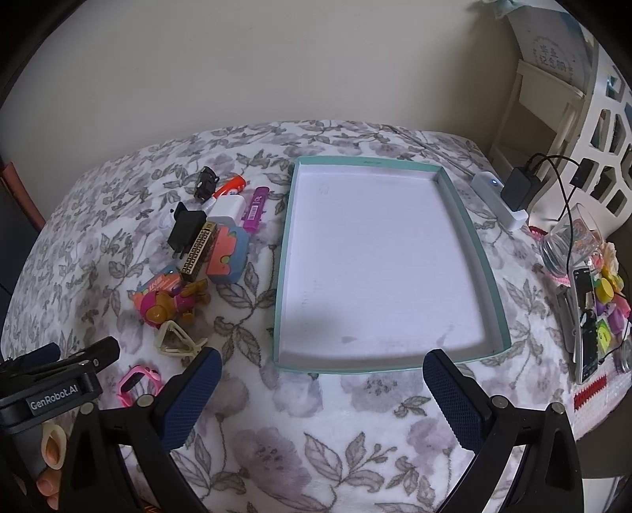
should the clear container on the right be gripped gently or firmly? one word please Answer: gently
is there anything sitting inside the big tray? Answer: no, the tray is empty.
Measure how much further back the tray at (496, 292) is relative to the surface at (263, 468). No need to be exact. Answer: The tray at (496, 292) is 5 centimeters farther back.
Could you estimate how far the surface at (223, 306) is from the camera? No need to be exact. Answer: 24 centimeters, roughly.
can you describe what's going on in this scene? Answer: a round-edged table is covered with a floral cloth in white and grey, with a big shallow white tray in the middle. small odds and ends like black adapters, a little toy and a hair clip sit to the left, and more clutter, including a power strip and a clear container, is on the right. dark gripper jaws reach in from the bottom.
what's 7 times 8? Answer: 7 times 8 is 56.
